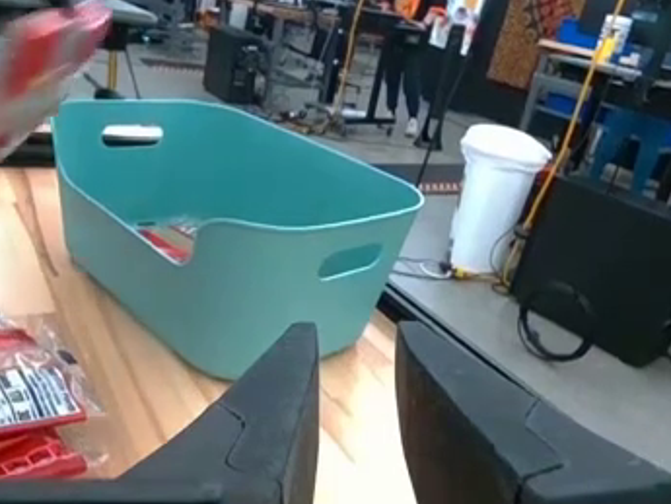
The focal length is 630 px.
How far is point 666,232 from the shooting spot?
2271 mm

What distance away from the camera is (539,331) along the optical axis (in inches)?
97.79

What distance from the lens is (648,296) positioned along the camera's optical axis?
2.34m

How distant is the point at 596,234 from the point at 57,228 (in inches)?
87.78

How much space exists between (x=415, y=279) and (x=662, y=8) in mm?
1490

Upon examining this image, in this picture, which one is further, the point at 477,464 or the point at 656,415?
the point at 656,415

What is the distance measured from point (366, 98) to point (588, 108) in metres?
2.24

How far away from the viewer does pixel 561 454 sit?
0.210ft

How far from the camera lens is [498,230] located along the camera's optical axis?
9.038 feet

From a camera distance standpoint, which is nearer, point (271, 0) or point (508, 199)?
point (508, 199)

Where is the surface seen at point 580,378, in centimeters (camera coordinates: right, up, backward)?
(84.9, -43.8, -223.6)

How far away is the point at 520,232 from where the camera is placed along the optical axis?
2.74m

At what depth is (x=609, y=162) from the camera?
2.92m

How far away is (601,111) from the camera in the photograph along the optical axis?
288.2 centimetres

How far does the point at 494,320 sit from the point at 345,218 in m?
2.11

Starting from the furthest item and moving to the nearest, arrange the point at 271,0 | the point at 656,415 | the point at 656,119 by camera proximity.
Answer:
the point at 271,0
the point at 656,119
the point at 656,415

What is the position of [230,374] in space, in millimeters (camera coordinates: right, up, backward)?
(-67, -78, -401)

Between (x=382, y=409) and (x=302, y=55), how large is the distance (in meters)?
4.71

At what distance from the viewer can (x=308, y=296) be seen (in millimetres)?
389

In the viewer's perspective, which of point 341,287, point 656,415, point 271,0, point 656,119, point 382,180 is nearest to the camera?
point 341,287

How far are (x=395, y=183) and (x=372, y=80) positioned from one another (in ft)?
14.43

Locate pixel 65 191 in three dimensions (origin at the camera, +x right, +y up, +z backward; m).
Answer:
(-0.206, 0.046, -0.468)

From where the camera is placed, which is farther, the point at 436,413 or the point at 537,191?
the point at 537,191
